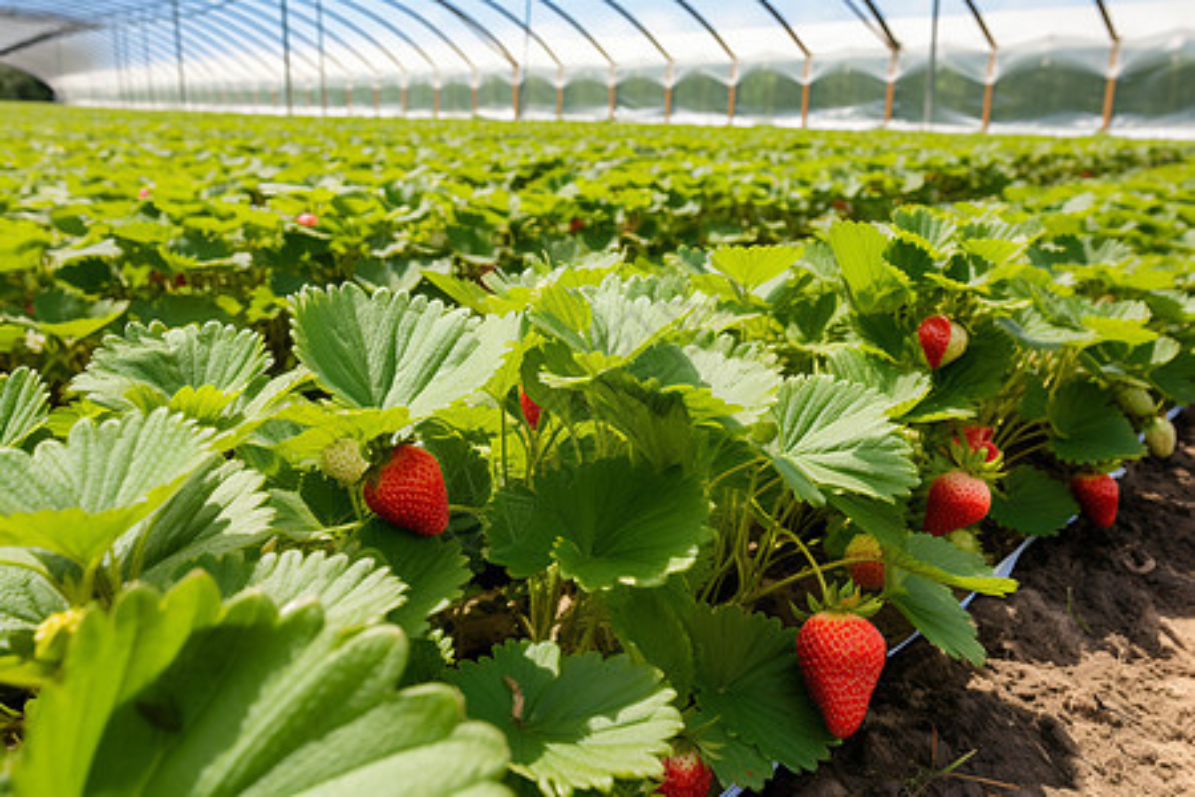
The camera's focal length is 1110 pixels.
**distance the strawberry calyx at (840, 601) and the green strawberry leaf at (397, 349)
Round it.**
7 in

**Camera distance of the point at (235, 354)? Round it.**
14 in

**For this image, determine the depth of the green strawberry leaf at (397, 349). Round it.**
14 in

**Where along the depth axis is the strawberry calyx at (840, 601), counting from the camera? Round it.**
16 in

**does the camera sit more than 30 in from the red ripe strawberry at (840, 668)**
no

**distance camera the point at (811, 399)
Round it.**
15 in

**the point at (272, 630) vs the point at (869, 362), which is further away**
the point at (869, 362)

